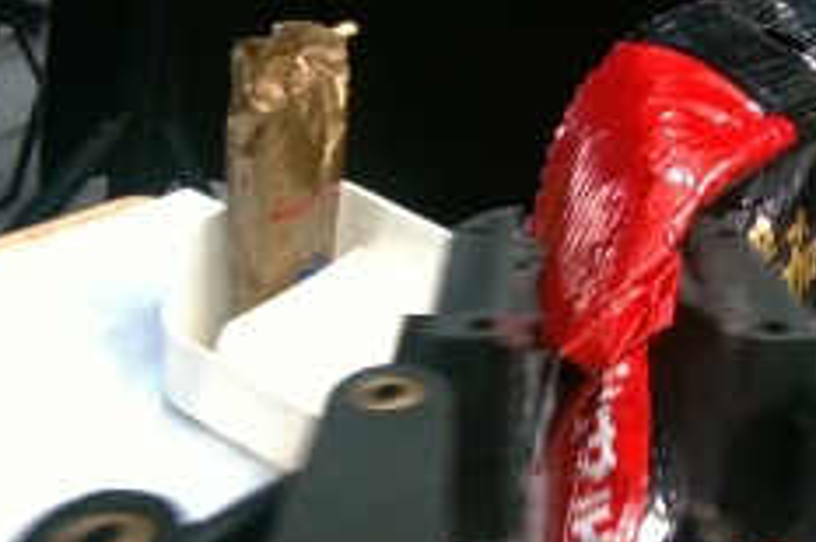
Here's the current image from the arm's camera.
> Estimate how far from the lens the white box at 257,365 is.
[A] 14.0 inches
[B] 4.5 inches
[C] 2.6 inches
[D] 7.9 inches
A
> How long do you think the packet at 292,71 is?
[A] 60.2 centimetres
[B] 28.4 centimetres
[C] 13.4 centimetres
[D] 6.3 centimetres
C
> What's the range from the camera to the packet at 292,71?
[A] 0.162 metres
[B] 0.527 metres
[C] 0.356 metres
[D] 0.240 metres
C
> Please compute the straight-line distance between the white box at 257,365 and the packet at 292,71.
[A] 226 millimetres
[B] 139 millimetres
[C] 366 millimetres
B
